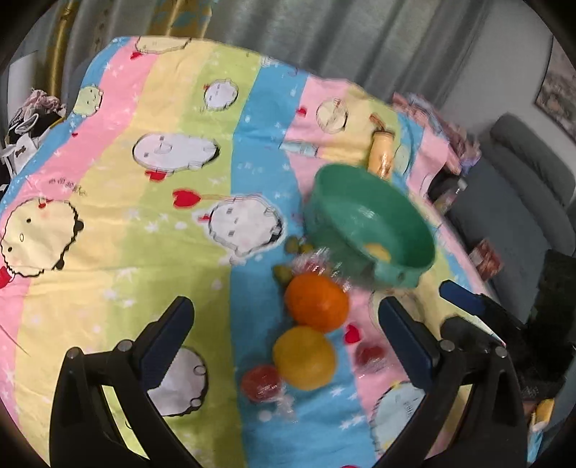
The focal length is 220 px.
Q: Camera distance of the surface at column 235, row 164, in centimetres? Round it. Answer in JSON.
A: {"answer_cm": 37}
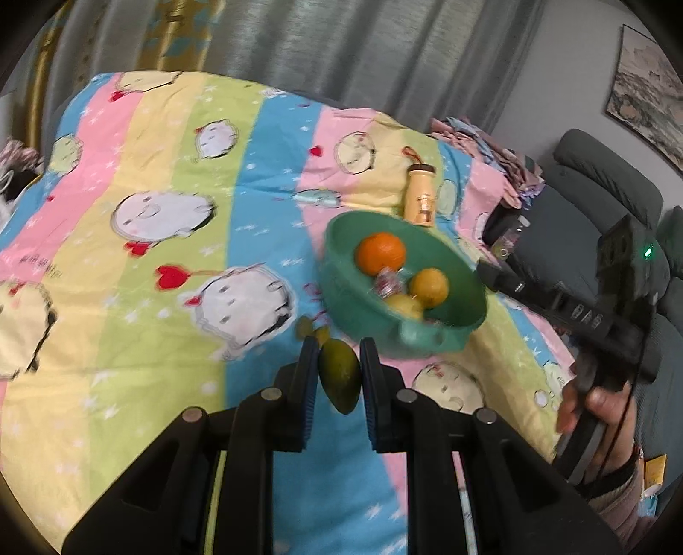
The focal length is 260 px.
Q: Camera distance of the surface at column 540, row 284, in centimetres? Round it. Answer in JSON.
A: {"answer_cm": 14}
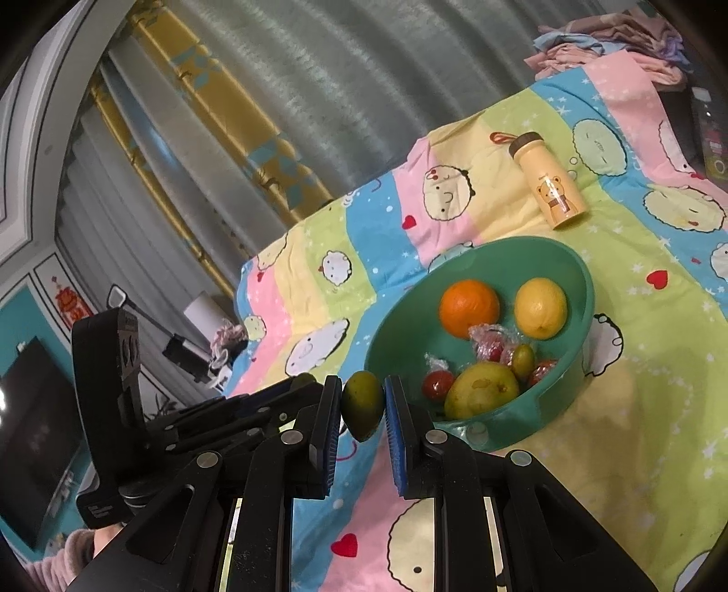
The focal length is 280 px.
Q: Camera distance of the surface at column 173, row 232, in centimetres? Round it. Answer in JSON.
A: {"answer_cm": 119}
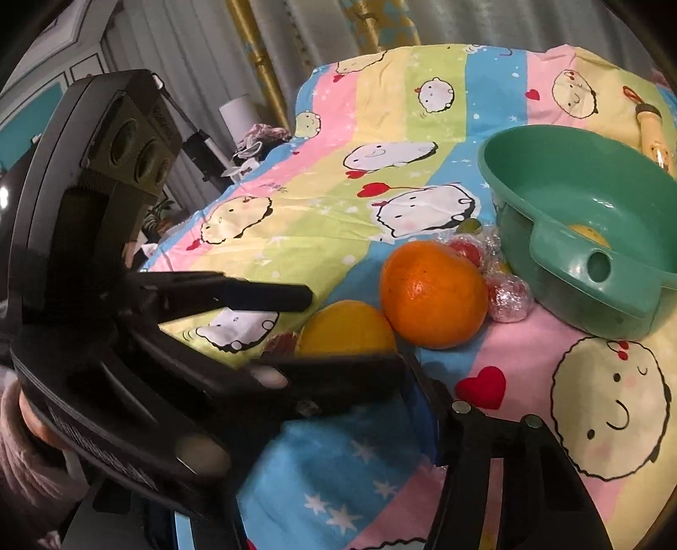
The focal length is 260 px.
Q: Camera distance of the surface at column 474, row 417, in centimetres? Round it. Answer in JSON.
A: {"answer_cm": 7}
